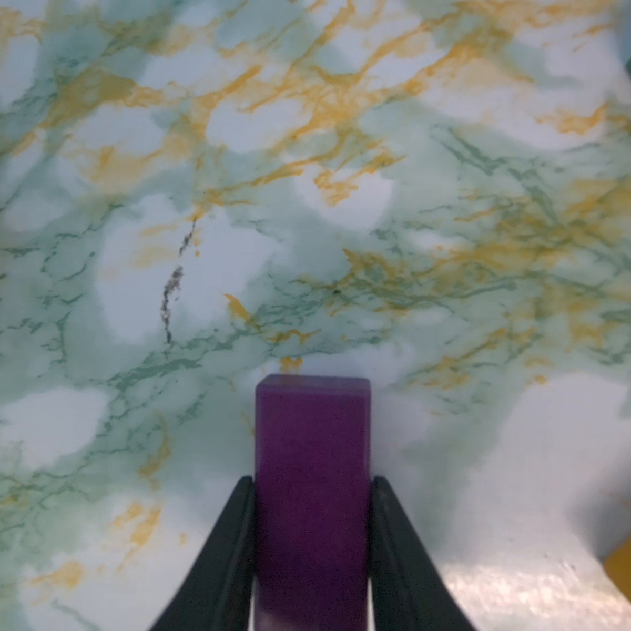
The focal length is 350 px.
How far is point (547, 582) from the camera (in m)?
0.09
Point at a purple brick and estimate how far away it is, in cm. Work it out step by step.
Pixel: (312, 413)
Opposite edges: (256, 502), (368, 503)
Apparent size = √((368 - 256)² + (503 - 502)²) = 112 px
True size ≈ 2.7 cm
Depth = focal length · true size / apparent size = 350 · 2.7 / 112 = 8.4 cm
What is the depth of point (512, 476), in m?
0.09
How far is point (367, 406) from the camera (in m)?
0.08
